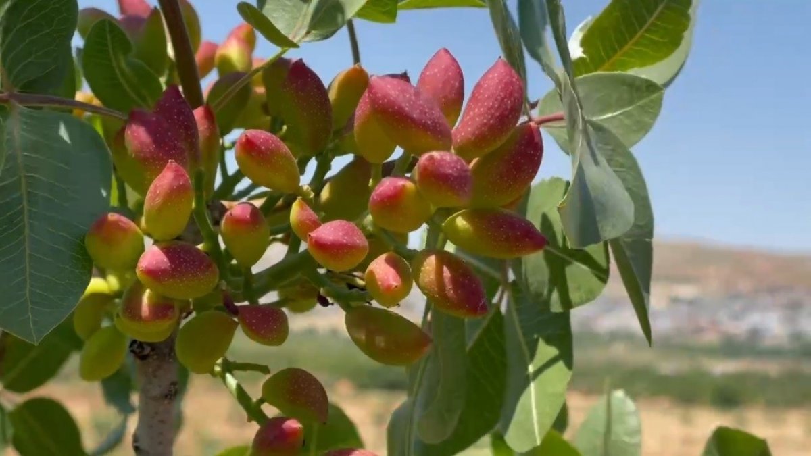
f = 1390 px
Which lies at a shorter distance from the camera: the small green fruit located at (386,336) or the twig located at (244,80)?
the small green fruit
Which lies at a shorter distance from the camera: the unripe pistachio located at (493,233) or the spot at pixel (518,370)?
the unripe pistachio located at (493,233)
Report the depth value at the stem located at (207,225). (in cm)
approx. 31.1 cm
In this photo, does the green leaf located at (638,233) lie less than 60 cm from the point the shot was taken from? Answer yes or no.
yes
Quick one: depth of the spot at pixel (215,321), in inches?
approx. 12.3 in
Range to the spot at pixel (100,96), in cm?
approx. 34.6 cm
